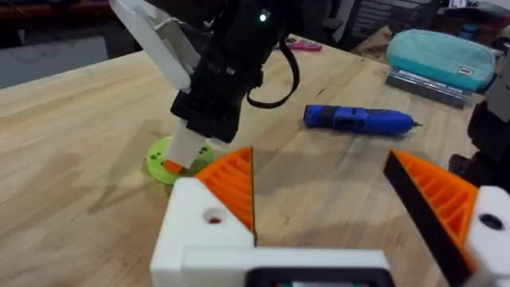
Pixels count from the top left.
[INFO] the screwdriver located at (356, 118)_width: 4.8 cm
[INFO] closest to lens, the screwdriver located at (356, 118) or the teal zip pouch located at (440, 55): the screwdriver
